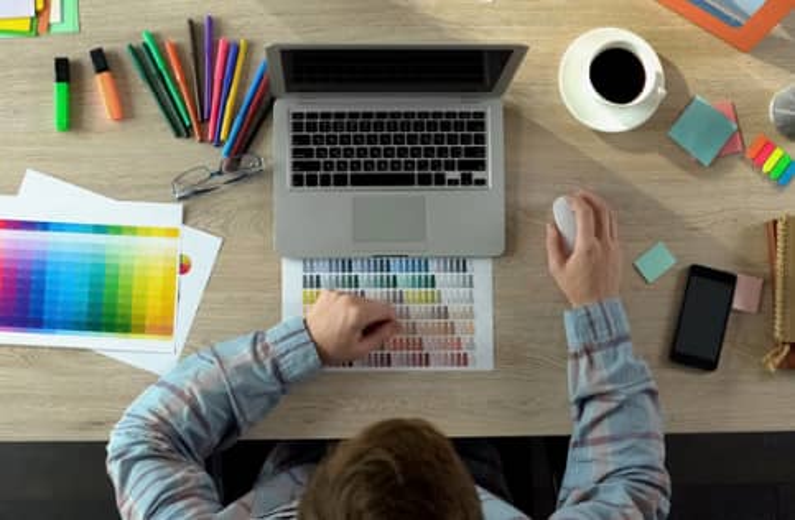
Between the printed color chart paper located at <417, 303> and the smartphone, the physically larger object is the printed color chart paper.
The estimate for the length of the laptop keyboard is 27 centimeters.
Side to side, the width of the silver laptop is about 32 centimeters.
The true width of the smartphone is 7 centimeters.
